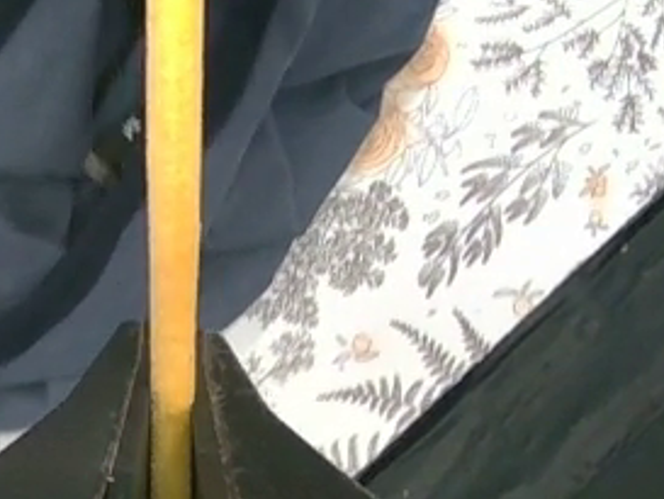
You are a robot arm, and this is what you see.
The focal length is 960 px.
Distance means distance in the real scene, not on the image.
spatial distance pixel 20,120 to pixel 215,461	197 mm
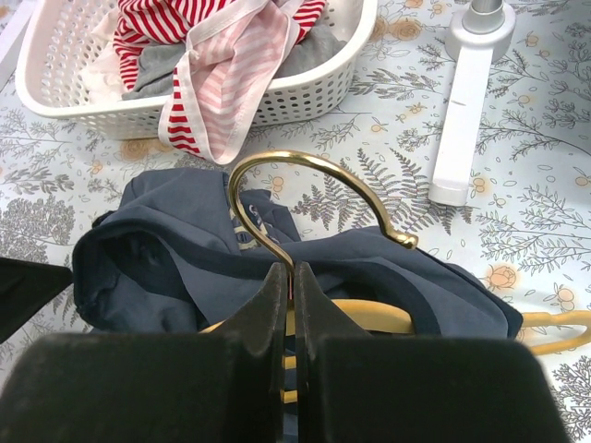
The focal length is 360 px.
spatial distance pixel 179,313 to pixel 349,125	234 mm
